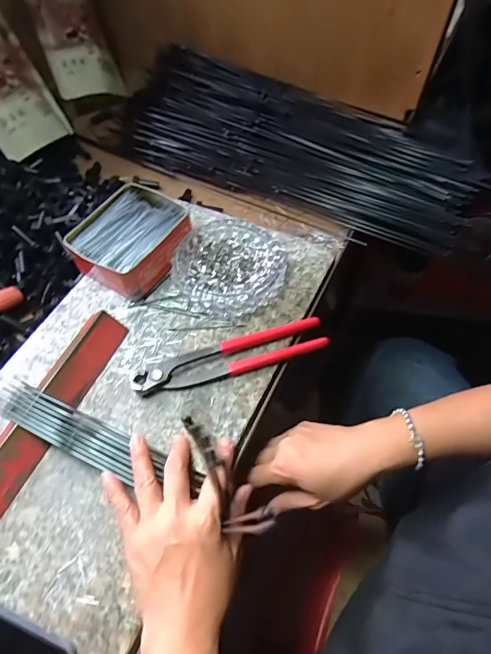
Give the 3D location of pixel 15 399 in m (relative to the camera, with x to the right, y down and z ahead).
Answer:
(-0.213, 0.067, 0.362)

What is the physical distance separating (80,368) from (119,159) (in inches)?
15.55

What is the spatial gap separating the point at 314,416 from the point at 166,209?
1.955ft

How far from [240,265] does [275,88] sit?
1.220 feet

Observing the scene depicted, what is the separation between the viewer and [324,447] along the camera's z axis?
0.37 metres

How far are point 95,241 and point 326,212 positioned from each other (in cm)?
30.0

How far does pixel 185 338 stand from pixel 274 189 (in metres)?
0.27

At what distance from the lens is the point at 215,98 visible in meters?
0.67

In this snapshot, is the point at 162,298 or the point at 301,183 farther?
the point at 301,183

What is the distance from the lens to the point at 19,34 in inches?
24.89

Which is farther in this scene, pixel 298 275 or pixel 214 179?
pixel 214 179

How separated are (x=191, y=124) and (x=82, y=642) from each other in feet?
2.17

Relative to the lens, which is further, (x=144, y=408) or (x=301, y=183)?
(x=301, y=183)

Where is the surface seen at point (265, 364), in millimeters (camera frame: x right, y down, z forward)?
(20, 39, 409)

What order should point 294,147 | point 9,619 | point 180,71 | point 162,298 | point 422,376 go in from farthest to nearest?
point 180,71 → point 294,147 → point 422,376 → point 162,298 → point 9,619

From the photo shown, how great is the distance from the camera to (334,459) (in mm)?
362

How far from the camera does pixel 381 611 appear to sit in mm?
323

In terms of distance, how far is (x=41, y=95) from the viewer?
63.3cm

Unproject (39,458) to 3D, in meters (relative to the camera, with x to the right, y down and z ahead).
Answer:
(-0.190, 0.121, 0.358)

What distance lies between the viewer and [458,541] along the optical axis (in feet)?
0.99

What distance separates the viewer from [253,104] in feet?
2.17

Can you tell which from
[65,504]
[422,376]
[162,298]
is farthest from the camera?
[422,376]

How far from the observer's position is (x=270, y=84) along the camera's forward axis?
2.228 ft
